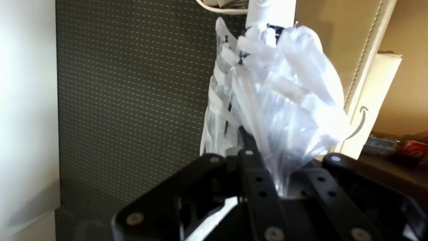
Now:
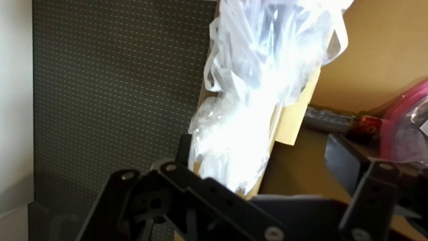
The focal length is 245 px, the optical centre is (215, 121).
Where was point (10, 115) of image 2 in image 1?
[37, 125]
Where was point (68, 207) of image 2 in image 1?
[92, 212]
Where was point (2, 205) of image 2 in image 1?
[31, 210]
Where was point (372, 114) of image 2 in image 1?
[418, 139]
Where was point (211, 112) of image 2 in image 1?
moved
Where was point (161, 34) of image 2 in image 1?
[182, 44]
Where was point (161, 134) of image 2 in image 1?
[183, 143]
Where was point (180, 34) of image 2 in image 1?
[201, 44]
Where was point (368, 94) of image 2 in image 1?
[415, 117]
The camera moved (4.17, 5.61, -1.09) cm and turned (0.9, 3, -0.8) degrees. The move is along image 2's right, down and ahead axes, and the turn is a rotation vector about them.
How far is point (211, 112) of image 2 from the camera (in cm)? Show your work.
Match in image 1: it moved, so can't triangulate
Estimated depth ≈ 23.1 cm
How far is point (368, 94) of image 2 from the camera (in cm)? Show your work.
Match in image 1: (415, 117)
Lens distortion: small
Corrected for the turn = (415, 117) rotated by (-0.9, -3, 0.8) degrees = (394, 124)
Shift in y = 124 − 94 = 30 px
Pixels from centre = 124 − 121 = 3 px
Depth = (focal length × move down − pixels from centre × move ahead) ÷ shift = (245 × 5.61 − 3 × (-1.09)) ÷ 30 = (1374.45 − (-3.27)) ÷ 30 = 1377.72 ÷ 30 = 45.9 cm
